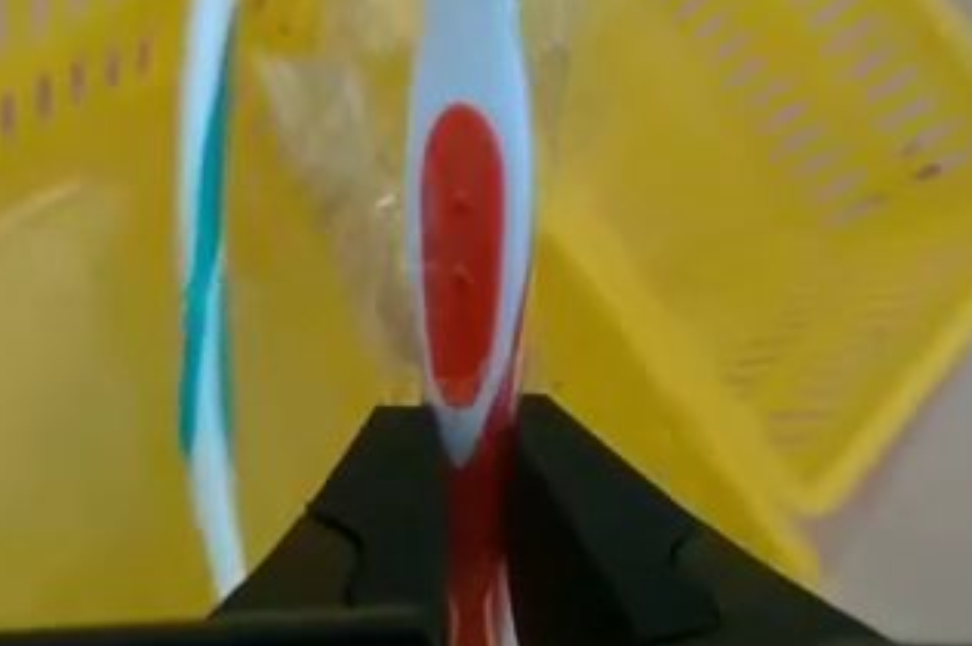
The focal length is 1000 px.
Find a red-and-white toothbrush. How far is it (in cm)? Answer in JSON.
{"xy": [469, 198], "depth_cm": 9.2}
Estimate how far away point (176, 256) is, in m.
0.194
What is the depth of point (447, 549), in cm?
7.1
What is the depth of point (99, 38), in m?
0.177
